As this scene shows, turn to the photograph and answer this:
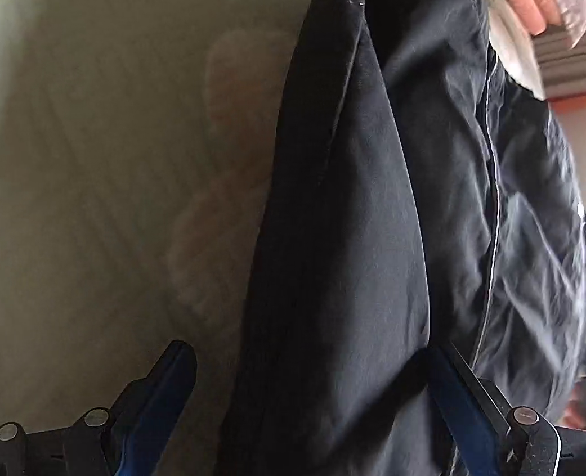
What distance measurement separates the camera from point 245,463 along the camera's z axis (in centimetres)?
8.3

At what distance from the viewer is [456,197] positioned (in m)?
0.118

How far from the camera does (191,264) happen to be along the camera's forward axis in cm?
10.7

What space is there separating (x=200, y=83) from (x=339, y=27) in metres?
0.053

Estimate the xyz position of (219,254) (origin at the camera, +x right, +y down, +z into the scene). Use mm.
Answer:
(-24, 5, 114)

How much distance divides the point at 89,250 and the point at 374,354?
0.085 meters

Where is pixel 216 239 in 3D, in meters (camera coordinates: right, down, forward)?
(-0.025, 0.000, 0.114)

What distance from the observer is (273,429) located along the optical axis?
0.081 metres

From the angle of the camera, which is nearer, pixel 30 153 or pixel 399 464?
pixel 30 153

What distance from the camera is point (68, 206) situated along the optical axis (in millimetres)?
84

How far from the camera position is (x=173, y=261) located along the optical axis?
0.104 metres

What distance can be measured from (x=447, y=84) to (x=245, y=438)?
0.468 ft

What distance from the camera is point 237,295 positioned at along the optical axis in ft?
0.383

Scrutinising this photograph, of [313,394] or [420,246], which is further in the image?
[420,246]

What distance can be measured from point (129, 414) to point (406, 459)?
0.295 ft

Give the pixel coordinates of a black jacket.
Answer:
(376,261)

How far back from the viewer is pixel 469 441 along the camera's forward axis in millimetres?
73
